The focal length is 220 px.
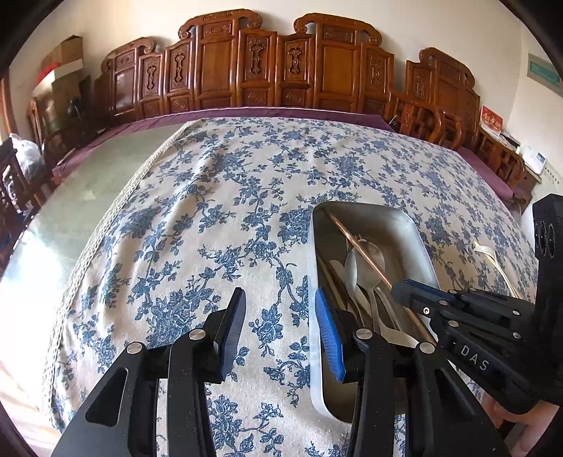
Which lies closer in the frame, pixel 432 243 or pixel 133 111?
pixel 432 243

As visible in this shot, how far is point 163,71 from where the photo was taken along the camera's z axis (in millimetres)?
904

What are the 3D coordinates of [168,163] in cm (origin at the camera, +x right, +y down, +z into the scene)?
(-23.6, -15.8, 38.8)

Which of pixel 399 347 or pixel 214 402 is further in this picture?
pixel 214 402

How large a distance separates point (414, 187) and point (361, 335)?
39.0 centimetres

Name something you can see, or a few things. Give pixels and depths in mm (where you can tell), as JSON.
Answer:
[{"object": "white plastic fork", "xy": [492, 259]}, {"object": "tablecloth", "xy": [228, 211], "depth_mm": 293}, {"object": "chopstick", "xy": [355, 242], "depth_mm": 225}, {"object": "tray", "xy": [412, 230], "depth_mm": 213}]

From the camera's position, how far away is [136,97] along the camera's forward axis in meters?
0.98

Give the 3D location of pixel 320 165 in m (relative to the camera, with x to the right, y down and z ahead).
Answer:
(0.073, -0.138, 0.385)

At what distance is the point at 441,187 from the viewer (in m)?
0.38

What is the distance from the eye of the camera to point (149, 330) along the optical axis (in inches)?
6.89

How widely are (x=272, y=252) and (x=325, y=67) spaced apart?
1228 millimetres

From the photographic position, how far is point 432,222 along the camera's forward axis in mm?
299

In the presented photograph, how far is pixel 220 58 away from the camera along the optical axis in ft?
2.94

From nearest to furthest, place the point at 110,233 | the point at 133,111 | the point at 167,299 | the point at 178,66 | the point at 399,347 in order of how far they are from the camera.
the point at 399,347 < the point at 167,299 < the point at 110,233 < the point at 178,66 < the point at 133,111

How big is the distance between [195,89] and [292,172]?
45.30 inches

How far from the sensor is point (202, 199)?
0.31 meters

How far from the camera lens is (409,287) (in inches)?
5.68

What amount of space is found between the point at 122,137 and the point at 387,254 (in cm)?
83.8
